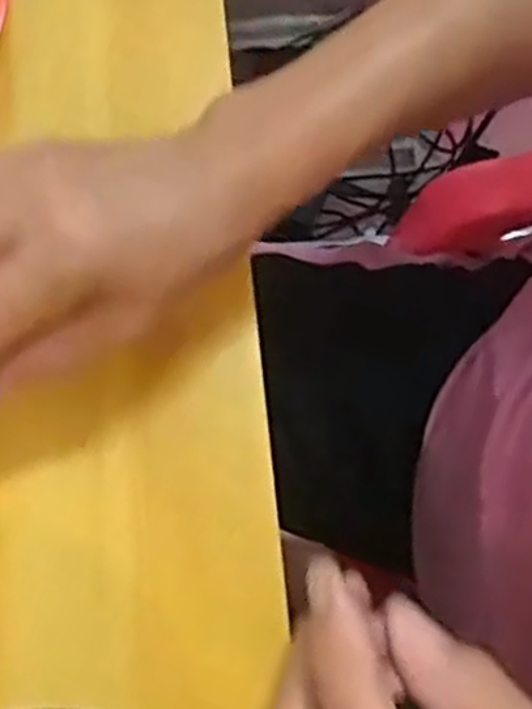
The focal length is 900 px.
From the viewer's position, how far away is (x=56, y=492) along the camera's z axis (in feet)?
1.21

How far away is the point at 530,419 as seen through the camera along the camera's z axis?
1.219ft

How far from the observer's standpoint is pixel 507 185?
46.9 cm

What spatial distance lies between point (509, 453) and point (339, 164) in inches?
5.41

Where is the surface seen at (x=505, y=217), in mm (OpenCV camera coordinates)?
(122, -72, 477)

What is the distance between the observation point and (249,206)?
1.074 feet

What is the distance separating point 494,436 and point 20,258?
0.22 meters

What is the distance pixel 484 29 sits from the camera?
1.148 feet

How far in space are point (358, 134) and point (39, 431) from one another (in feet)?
0.59

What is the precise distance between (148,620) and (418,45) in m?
0.25

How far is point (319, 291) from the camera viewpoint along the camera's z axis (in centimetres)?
50.7

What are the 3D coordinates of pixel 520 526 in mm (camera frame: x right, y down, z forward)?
(95, 64, 356)

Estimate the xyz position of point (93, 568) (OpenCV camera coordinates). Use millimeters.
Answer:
(-70, 86, 363)

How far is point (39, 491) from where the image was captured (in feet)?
1.21

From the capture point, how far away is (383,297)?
506 mm

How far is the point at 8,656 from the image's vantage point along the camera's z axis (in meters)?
0.35
